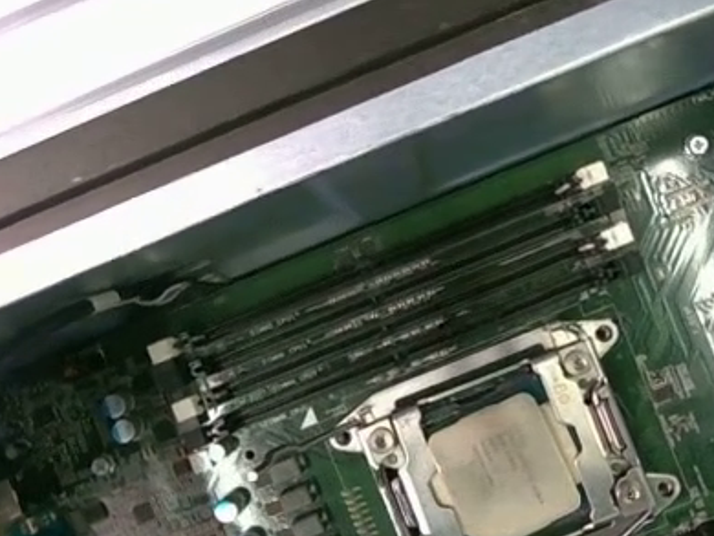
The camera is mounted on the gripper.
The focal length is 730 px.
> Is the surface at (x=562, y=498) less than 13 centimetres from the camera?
No
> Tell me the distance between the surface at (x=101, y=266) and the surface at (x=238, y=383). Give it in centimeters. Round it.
15
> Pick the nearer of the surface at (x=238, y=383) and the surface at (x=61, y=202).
surface at (x=61, y=202)
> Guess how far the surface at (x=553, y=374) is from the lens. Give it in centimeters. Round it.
23
